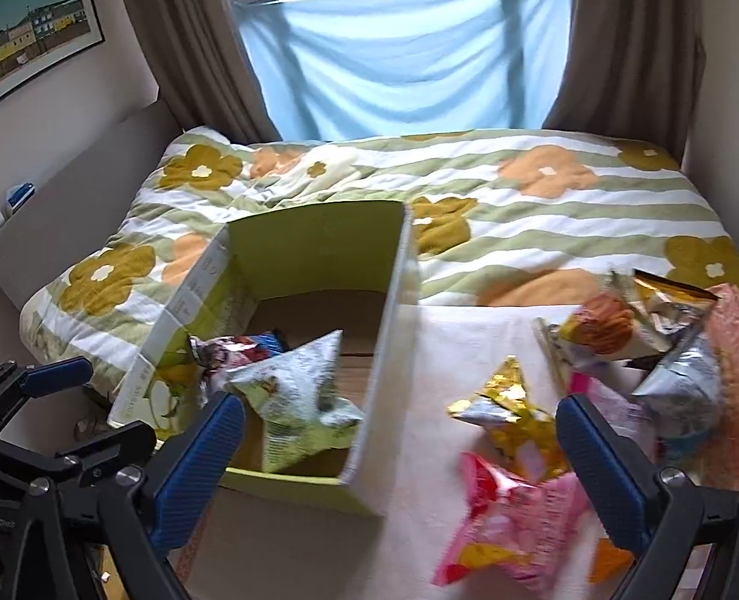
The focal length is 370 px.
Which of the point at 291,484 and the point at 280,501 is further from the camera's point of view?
the point at 280,501

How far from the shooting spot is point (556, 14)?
0.977 meters

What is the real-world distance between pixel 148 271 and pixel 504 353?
91.8cm

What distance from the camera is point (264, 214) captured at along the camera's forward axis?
1.511 ft

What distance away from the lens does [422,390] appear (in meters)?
0.382

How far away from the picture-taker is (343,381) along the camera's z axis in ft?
1.314

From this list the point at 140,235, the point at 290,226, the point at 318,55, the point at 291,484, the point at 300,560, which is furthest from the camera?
the point at 318,55

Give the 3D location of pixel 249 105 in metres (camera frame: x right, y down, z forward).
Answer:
(-0.543, -0.848, 1.411)

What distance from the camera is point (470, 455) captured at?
26.2cm

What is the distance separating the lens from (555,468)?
257 millimetres

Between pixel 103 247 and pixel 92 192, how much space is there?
255 mm

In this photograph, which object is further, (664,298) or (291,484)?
(664,298)

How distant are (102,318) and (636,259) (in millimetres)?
1284

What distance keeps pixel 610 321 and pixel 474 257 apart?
48.3 centimetres

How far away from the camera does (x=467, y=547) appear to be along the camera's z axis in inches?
8.72

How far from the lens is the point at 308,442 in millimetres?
299

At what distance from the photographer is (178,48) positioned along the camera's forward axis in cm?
113.4

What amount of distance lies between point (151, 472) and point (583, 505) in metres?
0.292

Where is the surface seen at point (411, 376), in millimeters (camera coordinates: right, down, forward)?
(45, 83, 397)

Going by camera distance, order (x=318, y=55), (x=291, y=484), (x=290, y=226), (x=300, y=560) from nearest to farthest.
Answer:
(x=291, y=484) < (x=300, y=560) < (x=290, y=226) < (x=318, y=55)

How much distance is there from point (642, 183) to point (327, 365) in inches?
39.99

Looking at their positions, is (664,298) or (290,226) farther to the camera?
(290,226)

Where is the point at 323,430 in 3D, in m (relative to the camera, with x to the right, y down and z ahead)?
(-0.040, 0.111, 0.301)
